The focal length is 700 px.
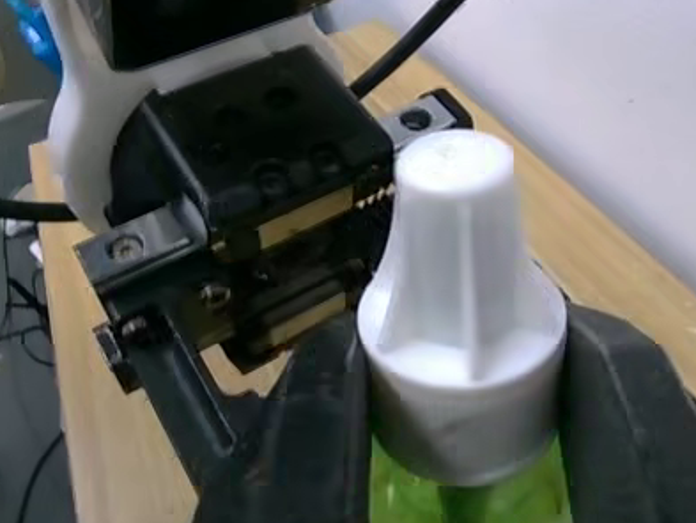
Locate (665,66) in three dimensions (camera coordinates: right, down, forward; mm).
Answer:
(149, -92, 316)

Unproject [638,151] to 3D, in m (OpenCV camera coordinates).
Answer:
(0.156, -0.059, 0.363)

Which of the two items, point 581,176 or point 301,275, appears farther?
point 581,176

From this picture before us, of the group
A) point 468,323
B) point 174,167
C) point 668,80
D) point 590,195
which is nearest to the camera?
point 468,323

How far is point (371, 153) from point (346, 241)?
21 mm

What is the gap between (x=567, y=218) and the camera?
38.0 centimetres

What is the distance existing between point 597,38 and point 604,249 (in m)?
0.11

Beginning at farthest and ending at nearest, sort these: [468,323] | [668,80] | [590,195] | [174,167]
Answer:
1. [590,195]
2. [668,80]
3. [174,167]
4. [468,323]

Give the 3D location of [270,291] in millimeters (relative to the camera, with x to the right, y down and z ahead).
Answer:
(-15, 6, 137)

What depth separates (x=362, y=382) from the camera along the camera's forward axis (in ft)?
0.26

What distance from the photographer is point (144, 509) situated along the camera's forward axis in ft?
0.99

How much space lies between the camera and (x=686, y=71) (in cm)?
30.4

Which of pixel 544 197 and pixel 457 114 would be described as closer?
pixel 457 114

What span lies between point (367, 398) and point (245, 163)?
0.05 m

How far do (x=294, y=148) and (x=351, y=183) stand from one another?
0.01m

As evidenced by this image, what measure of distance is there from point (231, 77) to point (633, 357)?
90mm

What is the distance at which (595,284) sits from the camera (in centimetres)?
34.5

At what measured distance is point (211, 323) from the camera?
0.13 meters

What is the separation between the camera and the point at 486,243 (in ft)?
0.24

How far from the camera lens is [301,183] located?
12.0 cm

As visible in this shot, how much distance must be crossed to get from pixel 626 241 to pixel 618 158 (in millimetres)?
54

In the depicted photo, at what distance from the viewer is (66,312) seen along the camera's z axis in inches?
15.24

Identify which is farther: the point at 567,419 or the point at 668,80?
the point at 668,80
